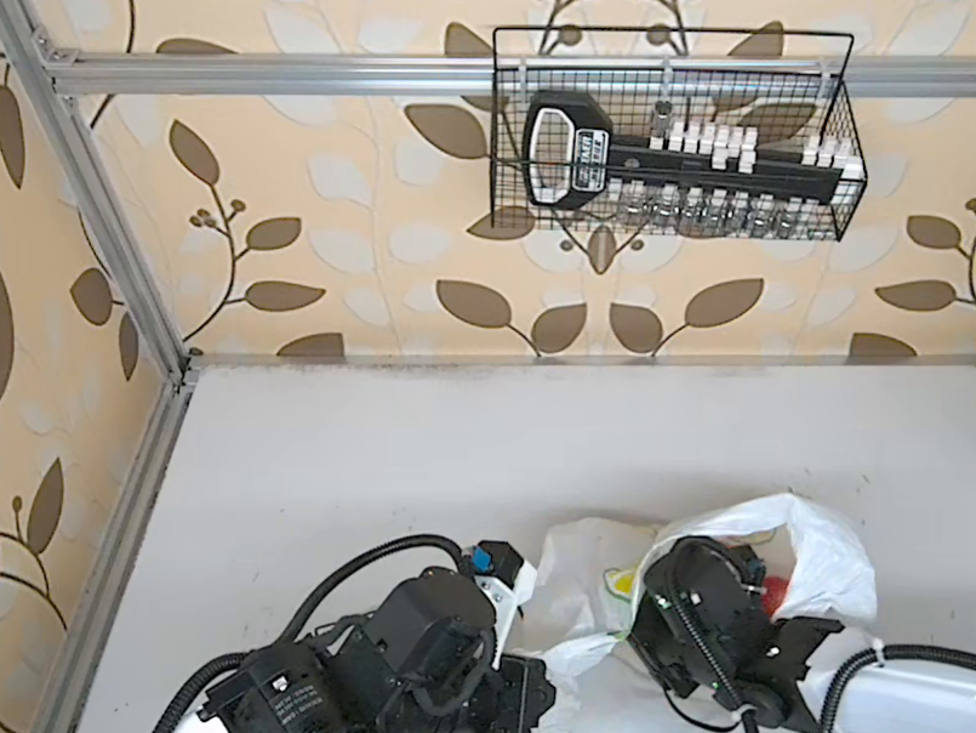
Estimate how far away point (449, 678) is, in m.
0.55
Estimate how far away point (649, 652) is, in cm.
80.4
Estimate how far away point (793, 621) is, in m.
0.70
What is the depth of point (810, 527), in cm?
73.3
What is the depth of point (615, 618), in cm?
77.1
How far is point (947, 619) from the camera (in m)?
0.98
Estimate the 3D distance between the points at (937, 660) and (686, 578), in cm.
19.7
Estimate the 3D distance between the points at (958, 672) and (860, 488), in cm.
57.7
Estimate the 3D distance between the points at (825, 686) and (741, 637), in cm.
9.2
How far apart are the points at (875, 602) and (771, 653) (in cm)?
11.7
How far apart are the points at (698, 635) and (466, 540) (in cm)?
18.9
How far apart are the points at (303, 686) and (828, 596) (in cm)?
43.1
